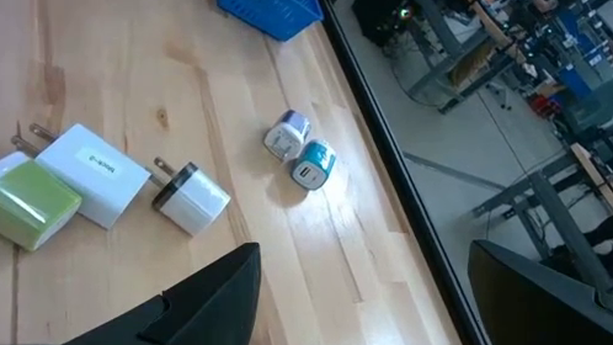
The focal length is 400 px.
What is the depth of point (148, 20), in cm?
33.4
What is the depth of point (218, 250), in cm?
26.4
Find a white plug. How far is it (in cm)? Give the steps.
Location: (190, 200)
Endpoints: (166, 215), (199, 170)
Apparent size = sqrt((199 - 166)^2 + (215 - 170)^2) = 56 px
Actual size: about 3.3 cm
Distance from the camera = focal length * actual size / apparent size = 400 * 3.3 / 56 = 23.6 cm
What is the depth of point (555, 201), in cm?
256.2
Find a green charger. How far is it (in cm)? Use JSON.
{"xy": [15, 197], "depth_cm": 17.1}
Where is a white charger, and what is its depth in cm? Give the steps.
Location: (286, 136)
Endpoints: (273, 154), (305, 118)
Apparent size = sqrt((305 - 273)^2 + (154 - 118)^2) = 48 px
Actual size: about 4.4 cm
Distance from the camera = focal length * actual size / apparent size = 400 * 4.4 / 48 = 36.7 cm
